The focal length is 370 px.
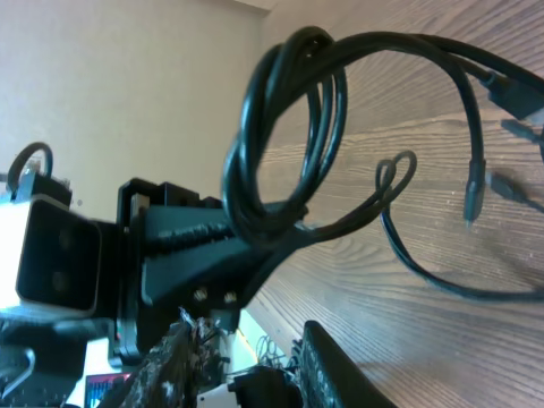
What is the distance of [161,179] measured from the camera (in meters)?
0.95

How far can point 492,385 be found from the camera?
0.34 m

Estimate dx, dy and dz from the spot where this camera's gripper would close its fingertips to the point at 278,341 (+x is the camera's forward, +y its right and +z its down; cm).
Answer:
(67.4, 1.7, 25.3)

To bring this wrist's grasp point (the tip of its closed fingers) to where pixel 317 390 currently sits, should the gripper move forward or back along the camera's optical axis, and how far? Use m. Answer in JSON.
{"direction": "back", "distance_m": 0.017}

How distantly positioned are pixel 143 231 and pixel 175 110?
2.786 feet

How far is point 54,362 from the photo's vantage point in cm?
24.0

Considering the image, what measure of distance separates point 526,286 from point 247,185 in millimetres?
308

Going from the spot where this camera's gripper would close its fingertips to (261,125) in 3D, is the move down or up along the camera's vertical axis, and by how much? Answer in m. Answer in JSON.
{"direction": "up", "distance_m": 0.057}

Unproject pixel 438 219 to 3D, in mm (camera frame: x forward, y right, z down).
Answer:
(407, 180, 17)

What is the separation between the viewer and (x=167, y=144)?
3.145 ft

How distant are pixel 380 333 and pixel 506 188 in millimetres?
240

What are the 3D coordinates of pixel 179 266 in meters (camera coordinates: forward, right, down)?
(0.165, -0.042, 0.028)

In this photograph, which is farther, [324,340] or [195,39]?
[195,39]

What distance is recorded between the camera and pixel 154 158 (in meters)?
0.95

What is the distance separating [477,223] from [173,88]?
819mm

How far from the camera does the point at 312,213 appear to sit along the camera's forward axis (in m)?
0.67

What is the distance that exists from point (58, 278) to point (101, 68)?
2.952 ft

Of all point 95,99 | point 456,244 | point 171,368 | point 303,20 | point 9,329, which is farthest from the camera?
point 95,99

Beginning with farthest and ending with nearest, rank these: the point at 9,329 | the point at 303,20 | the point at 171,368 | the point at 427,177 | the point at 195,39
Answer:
the point at 195,39
the point at 303,20
the point at 427,177
the point at 9,329
the point at 171,368

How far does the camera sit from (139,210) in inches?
7.83

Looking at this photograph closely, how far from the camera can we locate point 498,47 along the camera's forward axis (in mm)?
357

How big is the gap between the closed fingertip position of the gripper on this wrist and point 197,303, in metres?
0.09

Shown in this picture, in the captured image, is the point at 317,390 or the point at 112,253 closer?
the point at 317,390

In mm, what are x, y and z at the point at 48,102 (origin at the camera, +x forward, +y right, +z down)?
(839, -529, -240)

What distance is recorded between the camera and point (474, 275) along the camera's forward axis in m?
0.36

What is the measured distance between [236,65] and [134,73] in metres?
0.28

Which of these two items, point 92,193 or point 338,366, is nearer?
point 338,366
